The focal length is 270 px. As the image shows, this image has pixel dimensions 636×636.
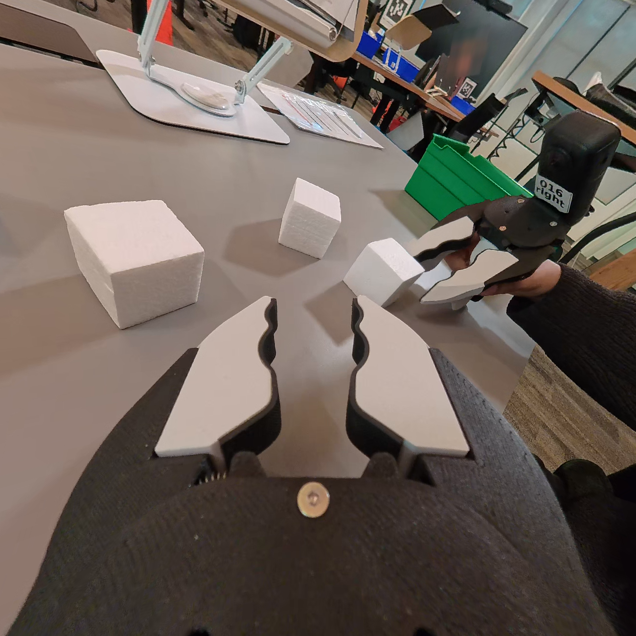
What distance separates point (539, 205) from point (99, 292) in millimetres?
375

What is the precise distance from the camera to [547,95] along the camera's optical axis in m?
1.30

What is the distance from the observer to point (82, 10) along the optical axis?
2130 millimetres

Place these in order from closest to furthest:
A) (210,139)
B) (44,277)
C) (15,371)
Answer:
(15,371)
(44,277)
(210,139)

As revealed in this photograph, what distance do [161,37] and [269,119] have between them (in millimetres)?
2676

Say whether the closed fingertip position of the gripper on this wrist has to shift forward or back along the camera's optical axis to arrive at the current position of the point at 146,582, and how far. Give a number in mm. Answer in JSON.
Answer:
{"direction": "back", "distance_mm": 104}

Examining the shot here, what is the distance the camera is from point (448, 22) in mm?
1907

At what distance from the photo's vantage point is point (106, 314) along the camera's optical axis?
0.527 feet

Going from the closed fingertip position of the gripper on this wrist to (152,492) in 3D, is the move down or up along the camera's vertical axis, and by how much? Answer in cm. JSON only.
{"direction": "down", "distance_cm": 4.5}

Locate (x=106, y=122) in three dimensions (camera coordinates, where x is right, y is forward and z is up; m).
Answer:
(-0.213, 0.269, 0.197)

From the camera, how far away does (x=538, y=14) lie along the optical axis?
4640 mm

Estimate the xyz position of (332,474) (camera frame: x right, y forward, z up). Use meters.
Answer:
(0.009, 0.161, -0.094)

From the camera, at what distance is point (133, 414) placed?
0.07 meters

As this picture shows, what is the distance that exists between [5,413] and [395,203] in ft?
1.72

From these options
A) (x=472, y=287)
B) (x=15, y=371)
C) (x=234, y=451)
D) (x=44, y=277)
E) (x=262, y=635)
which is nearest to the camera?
(x=262, y=635)

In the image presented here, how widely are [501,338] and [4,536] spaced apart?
44.2cm

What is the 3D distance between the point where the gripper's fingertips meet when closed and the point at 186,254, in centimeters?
7.7

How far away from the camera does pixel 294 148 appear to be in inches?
17.24

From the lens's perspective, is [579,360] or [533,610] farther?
[579,360]

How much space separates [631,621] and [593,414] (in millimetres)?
2364

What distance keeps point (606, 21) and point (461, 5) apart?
7.689 ft

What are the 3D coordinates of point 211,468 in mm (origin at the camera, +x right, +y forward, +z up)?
(-25, 63, -35)

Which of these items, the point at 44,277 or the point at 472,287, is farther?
the point at 472,287

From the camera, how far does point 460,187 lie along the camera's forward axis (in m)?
0.48

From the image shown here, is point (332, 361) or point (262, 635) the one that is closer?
point (262, 635)

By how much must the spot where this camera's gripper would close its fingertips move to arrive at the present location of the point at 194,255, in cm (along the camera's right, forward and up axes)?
(-6.9, 0.9, 2.6)

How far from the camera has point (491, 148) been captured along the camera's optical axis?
437.5cm
